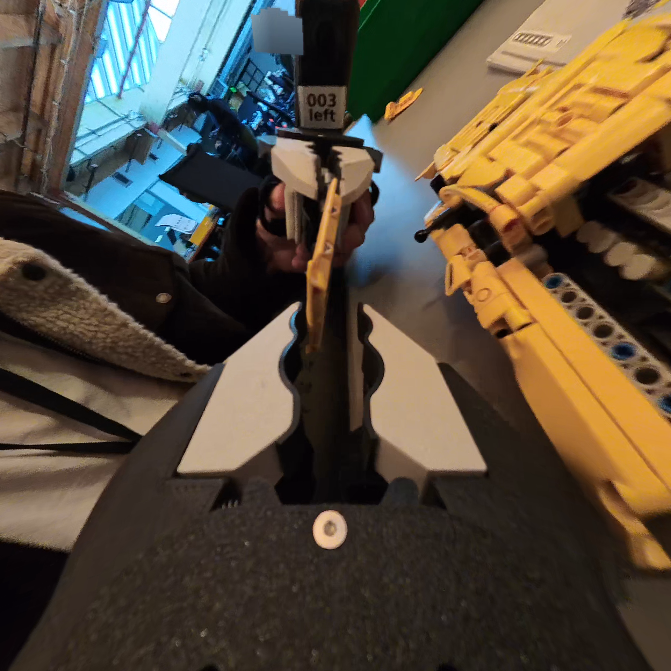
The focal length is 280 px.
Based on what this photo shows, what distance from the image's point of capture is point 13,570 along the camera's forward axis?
173 mm

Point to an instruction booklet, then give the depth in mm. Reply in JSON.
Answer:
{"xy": [526, 47], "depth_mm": 245}

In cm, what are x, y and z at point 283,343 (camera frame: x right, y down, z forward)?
(-1.9, 0.3, 10.3)

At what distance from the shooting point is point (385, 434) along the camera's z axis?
0.232 feet

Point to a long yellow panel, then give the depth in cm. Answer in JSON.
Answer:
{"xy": [321, 261], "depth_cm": 11.3}

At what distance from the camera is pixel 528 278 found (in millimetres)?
104

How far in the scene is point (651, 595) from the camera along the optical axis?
0.269 feet

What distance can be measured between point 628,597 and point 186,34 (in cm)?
721.3

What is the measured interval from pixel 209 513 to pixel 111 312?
292mm

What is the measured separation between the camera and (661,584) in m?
0.082

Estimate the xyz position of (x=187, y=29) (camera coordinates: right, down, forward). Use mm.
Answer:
(-2415, -4975, 4582)

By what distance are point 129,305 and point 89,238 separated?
0.282 ft

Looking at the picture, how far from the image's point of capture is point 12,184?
4.152 m

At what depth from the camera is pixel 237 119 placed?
3.765m

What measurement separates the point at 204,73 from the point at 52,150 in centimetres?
277.1

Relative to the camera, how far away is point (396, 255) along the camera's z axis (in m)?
0.257

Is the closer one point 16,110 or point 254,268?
point 254,268

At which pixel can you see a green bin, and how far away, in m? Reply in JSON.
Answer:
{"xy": [399, 54], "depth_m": 0.413}

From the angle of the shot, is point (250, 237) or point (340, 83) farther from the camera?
point (250, 237)

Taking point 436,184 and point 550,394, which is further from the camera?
point 436,184
